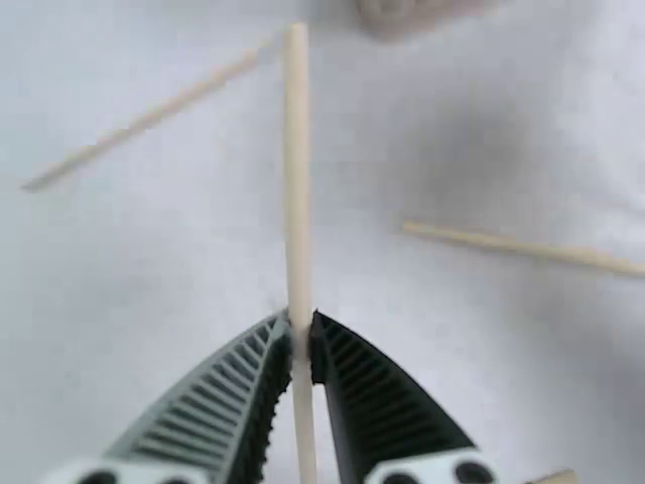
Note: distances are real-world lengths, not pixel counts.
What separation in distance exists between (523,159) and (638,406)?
14.9 centimetres

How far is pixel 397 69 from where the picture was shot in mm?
247

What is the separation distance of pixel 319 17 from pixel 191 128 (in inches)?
3.81

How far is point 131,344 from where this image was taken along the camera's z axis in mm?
298

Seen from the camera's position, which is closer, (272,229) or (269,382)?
(269,382)

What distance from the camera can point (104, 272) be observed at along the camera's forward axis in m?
0.295

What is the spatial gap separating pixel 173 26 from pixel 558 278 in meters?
0.259

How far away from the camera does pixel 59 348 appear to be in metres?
0.308

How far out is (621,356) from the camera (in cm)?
24.7

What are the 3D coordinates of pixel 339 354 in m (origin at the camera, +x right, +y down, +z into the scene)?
(0.004, 0.028, 0.113)

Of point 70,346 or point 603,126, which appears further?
point 70,346

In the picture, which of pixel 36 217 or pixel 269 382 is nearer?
pixel 269 382

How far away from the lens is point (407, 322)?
26.4cm

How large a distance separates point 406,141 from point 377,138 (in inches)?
0.64

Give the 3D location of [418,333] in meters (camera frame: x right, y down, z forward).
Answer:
(0.055, 0.054, 0.264)

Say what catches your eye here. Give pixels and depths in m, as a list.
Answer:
- cloth (151, 222): 0.285 m

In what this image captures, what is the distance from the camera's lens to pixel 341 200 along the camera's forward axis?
0.862 feet

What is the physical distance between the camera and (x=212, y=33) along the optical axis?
0.261 meters
